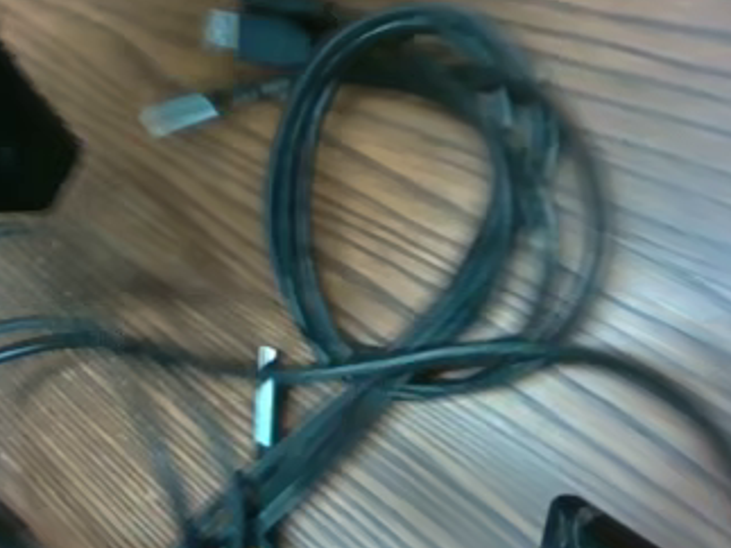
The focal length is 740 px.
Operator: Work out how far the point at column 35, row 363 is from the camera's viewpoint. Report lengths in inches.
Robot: 10
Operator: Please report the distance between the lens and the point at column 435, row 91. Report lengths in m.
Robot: 0.21
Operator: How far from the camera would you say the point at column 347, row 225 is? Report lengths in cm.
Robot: 22
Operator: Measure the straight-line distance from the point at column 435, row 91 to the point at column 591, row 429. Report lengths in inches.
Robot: 4
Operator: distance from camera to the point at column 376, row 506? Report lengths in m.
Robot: 0.20
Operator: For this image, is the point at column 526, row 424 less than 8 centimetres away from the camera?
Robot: No.
